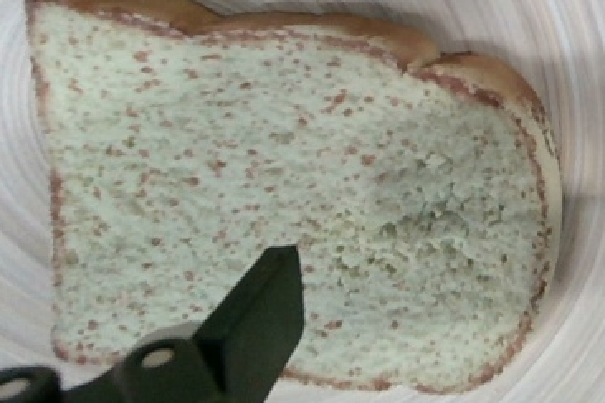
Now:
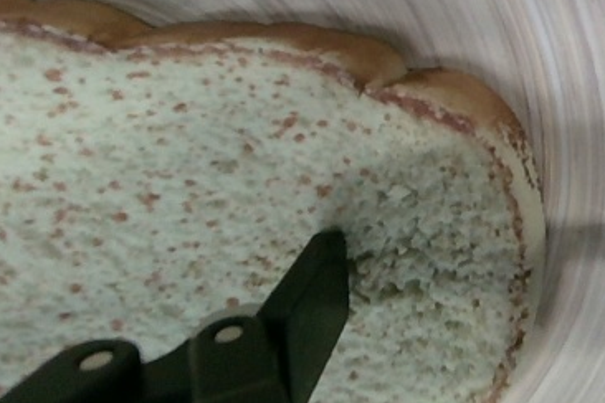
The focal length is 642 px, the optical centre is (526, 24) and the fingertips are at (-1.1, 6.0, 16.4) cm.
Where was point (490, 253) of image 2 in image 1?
[516, 213]
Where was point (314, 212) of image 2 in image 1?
[359, 179]
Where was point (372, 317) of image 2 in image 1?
[411, 274]
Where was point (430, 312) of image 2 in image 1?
[463, 268]
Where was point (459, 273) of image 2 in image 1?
[488, 232]
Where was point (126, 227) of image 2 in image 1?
[197, 190]
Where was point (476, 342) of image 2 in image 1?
[504, 293]
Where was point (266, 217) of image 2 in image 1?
[317, 183]
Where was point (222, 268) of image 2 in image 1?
[278, 229]
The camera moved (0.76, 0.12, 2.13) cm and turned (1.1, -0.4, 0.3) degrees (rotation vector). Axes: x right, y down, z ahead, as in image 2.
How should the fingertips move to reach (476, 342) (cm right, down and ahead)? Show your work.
Match in image 1: (504, 293)
Lens distortion: small
Without the rotation = (504, 293) rotated by (-1.1, 0.4, -0.3) degrees = (510, 308)
Disparity in x = 510 - 476 = 34 px
Pixels from centre = 510 - 526 = -16 px
Depth = (focal length · move right - pixels from centre · move ahead) / disparity = (642 · 0.76 - (-16) · 2.13) / 34 = (487.92 - (-34.08)) / 34 = 522 / 34 = 15.4 cm
Right of the camera = (x - centre x) · depth / focal length = (476 - 526) · 15.4 / 642 = -1.2 cm
Down from the camera = (y - centre y) · depth / focal length = (342 - 24) · 15.4 / 642 = 7.6 cm
Offset = (right, down, depth) - fingertips = (-1.2, 7.6, 15.4) - (-1.1, 6.0, 16.4) = (-0.1, 1.6, -1.0) cm
Between the fingers? maybe
